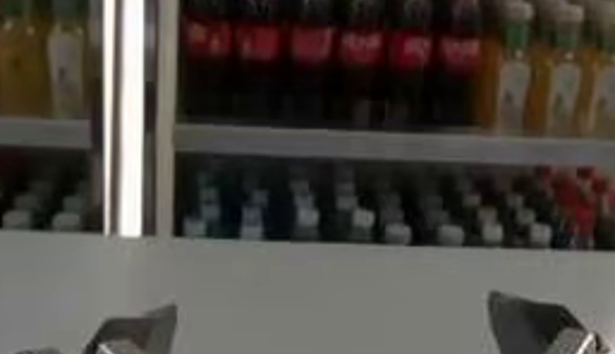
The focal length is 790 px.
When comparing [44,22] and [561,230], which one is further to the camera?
[561,230]

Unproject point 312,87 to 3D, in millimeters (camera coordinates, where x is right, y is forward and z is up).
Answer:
(8, 1109, 128)

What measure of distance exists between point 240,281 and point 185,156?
838mm

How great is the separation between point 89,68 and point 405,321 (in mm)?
721

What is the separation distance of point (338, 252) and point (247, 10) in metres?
0.574

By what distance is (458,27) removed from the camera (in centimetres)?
108.5

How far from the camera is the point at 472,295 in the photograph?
1.764 feet

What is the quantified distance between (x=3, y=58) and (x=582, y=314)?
85.2 cm

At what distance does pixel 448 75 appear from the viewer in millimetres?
1114

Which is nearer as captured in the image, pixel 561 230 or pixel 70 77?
pixel 70 77

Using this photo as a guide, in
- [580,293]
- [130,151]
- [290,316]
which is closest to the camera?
[290,316]

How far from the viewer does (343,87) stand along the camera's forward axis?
1.116 meters

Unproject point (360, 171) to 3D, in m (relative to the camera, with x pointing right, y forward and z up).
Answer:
(0.092, 1.365, 0.012)

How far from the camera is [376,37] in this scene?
42.85 inches

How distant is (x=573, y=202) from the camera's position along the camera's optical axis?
1249 mm

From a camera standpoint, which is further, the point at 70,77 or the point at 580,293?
the point at 70,77

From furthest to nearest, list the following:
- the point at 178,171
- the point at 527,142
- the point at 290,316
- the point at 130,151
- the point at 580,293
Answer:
1. the point at 178,171
2. the point at 527,142
3. the point at 130,151
4. the point at 580,293
5. the point at 290,316

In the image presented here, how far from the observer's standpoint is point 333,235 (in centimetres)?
118.2

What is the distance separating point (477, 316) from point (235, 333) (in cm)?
15.8

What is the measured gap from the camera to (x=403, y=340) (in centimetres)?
47.5

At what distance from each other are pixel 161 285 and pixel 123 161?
1.649 ft

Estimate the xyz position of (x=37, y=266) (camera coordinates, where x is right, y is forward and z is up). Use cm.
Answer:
(-17.9, 52.4, -5.9)

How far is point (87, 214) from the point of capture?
1.177 meters
